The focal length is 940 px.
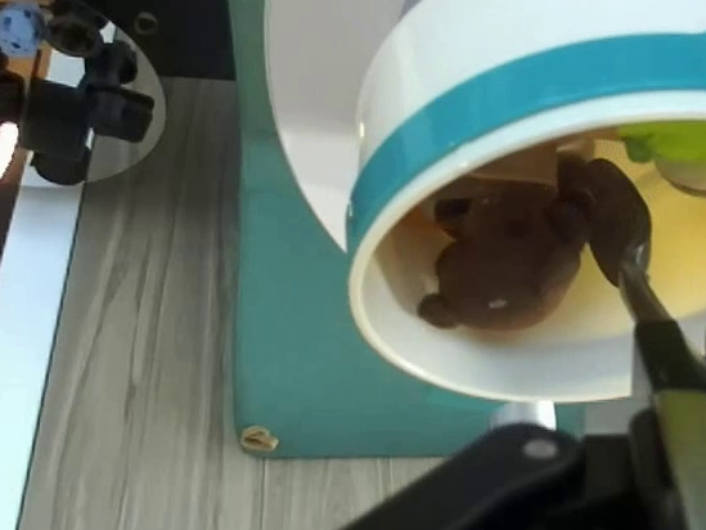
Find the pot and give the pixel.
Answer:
(551,7)

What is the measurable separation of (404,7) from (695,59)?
10.1cm

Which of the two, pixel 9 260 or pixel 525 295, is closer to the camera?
pixel 525 295

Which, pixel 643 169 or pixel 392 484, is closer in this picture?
pixel 643 169

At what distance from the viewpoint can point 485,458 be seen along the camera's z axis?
4.48 inches

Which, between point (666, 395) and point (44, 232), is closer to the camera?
point (666, 395)

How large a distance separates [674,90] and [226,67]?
167.9 cm

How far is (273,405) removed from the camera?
4.355ft

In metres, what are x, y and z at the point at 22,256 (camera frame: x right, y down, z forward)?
(-0.510, -0.014, 1.616)

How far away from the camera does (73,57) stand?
4.482ft

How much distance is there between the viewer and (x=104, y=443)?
1457 millimetres

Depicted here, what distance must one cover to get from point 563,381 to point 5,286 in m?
1.449

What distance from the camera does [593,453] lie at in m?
0.120

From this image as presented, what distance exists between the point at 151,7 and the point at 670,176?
156.7 centimetres

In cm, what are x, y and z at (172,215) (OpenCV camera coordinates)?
(-29.3, -8.3, 166.4)

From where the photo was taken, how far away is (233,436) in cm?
146.9

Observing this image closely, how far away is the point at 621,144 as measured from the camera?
0.747 ft

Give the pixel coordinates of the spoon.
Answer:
[621,223]

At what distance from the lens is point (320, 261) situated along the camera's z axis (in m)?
1.334
